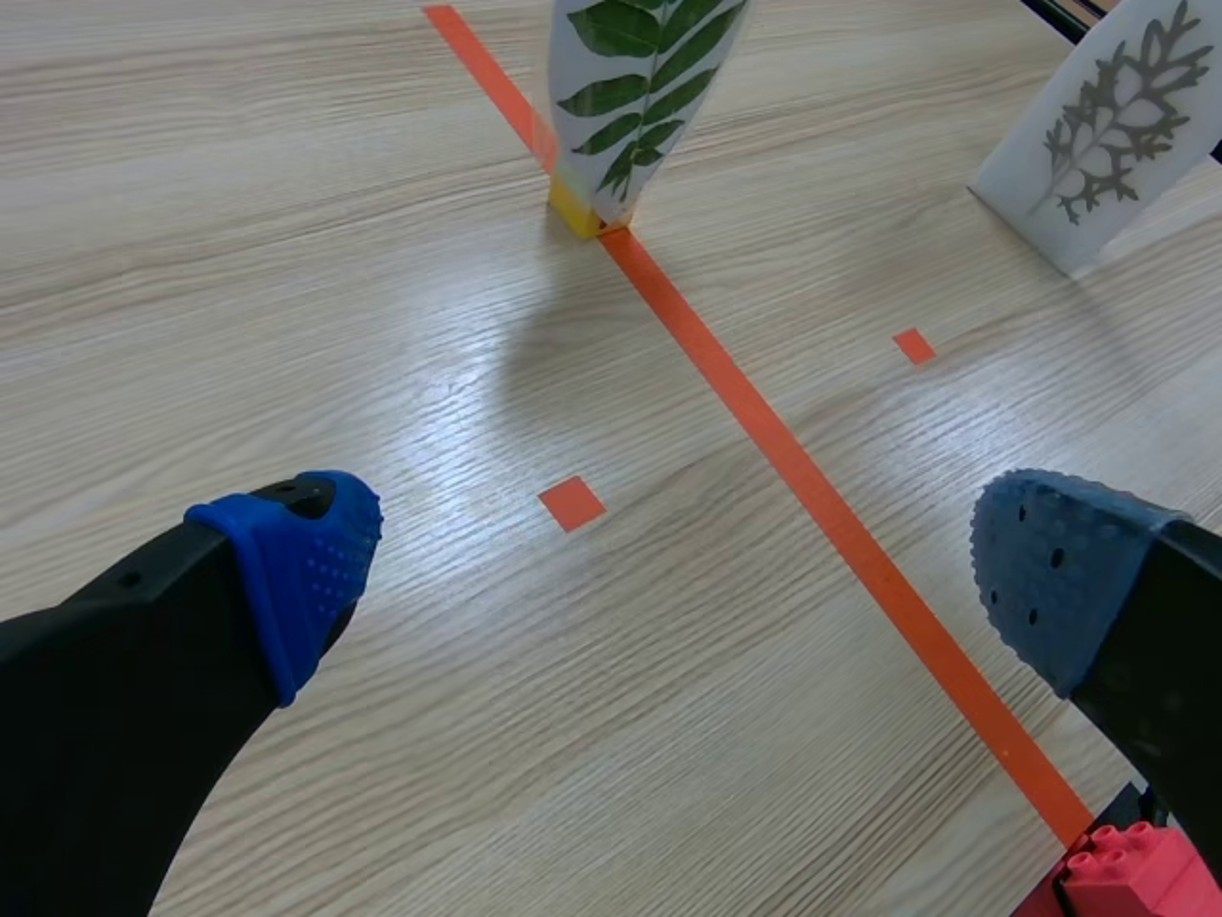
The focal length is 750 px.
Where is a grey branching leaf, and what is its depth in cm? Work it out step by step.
Position in the image: (1127, 115)
Opposite edges: (1081, 87), (1171, 147)
Apparent size = sqrt((1171 - 1081)**2 + (147 - 87)**2) = 108 px
Physical size ~ 5.7 cm
Depth = focal length * physical size / apparent size = 750 * 5.7 / 108 = 39.6 cm
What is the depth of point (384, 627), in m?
0.264
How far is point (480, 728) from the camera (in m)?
0.254
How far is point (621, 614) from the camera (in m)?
0.285
